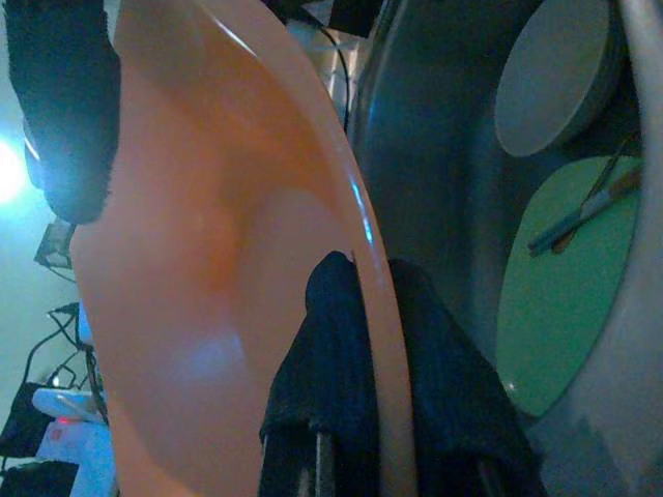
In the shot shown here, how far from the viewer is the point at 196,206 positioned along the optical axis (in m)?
0.179

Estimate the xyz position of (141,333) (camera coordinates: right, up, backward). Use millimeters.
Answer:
(-95, -41, -206)

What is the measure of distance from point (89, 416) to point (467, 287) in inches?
17.11

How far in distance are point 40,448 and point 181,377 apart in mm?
404

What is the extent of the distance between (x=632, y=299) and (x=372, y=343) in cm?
8.0

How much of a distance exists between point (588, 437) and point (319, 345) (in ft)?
0.286

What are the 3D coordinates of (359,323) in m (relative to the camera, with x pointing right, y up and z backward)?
(0.004, -0.012, -0.068)

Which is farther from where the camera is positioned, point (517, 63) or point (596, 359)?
point (517, 63)

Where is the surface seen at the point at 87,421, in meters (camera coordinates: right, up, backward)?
(-0.273, -0.188, -0.465)

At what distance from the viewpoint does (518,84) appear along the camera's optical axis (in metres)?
0.445

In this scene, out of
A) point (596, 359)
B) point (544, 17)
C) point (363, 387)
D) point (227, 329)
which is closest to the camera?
point (363, 387)

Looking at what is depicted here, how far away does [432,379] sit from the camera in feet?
0.198

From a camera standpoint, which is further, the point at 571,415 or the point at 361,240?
the point at 571,415

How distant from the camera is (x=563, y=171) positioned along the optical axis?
1.255 feet

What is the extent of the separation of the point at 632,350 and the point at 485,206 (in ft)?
1.344

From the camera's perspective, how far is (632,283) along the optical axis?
0.109m

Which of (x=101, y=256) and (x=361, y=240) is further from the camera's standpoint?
(x=101, y=256)

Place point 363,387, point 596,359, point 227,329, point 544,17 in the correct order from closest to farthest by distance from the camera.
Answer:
point 363,387 → point 596,359 → point 227,329 → point 544,17

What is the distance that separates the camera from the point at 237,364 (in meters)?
0.187

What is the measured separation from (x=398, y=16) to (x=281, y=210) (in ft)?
1.389

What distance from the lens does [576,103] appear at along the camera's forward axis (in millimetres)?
365

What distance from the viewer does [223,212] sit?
173mm

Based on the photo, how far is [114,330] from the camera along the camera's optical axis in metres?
0.210
